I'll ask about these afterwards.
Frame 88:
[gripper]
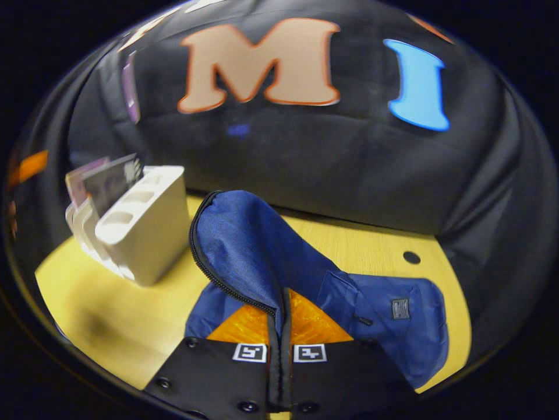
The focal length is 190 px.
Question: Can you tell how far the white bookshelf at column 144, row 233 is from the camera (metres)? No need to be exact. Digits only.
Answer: 0.25

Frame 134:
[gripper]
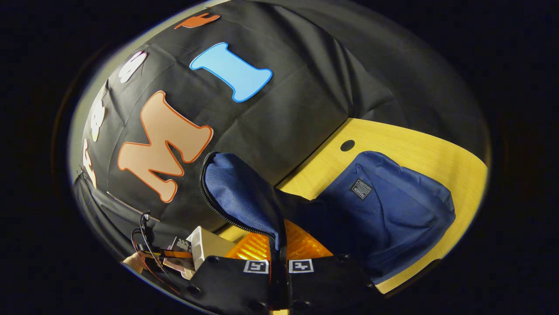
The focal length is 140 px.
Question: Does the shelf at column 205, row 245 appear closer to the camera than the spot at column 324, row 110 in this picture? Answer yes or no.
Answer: yes

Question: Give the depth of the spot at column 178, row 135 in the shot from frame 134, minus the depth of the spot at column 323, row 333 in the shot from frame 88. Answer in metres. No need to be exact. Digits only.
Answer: 0.28

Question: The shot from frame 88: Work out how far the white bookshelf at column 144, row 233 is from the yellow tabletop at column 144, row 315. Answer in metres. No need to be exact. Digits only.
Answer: 0.16

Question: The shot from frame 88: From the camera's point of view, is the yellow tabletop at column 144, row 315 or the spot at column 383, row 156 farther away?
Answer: spot at column 383, row 156

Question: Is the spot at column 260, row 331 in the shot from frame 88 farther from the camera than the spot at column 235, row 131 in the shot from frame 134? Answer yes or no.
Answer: no

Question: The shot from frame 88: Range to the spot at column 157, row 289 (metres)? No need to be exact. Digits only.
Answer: 0.26

